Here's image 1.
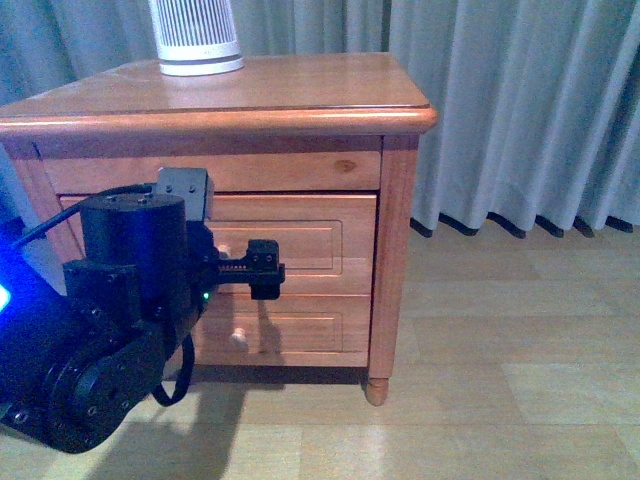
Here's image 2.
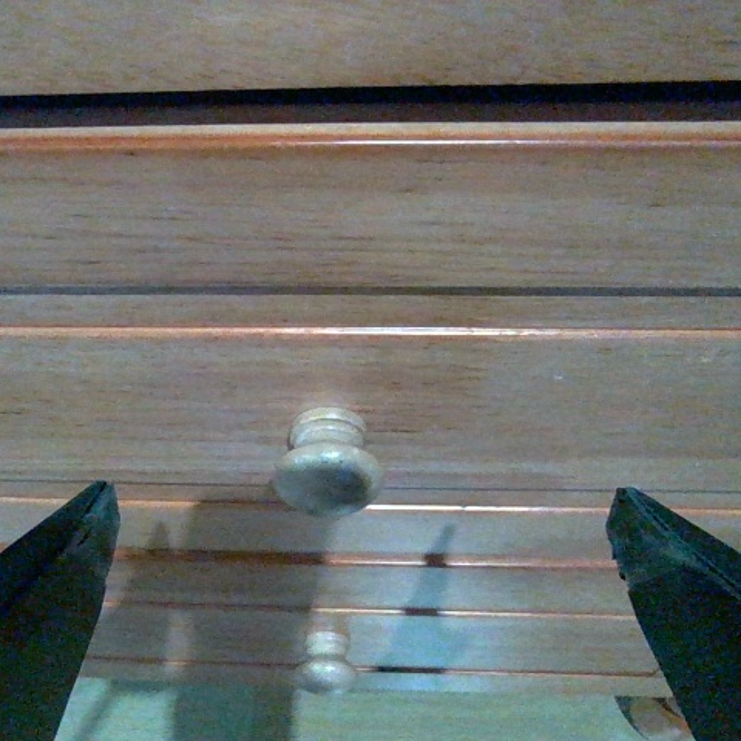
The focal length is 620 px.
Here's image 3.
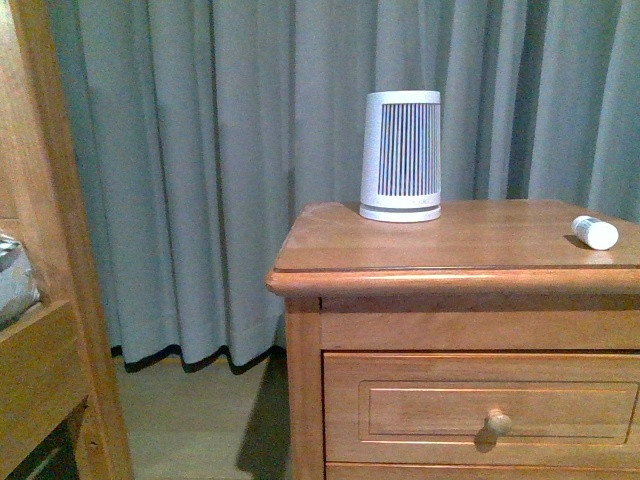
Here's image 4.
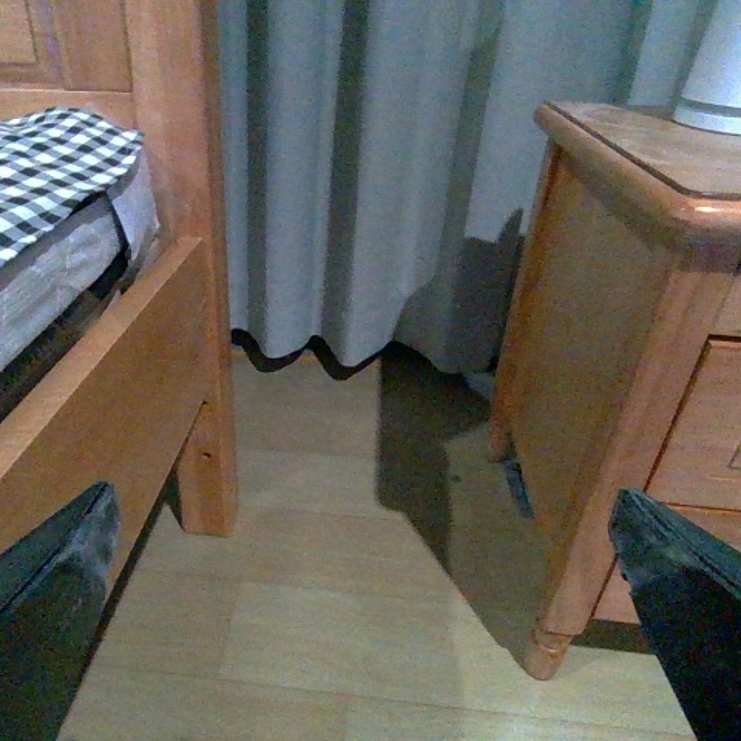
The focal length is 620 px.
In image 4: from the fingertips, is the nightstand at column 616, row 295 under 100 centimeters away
Yes.
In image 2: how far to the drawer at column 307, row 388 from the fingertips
About 2.7 centimeters.
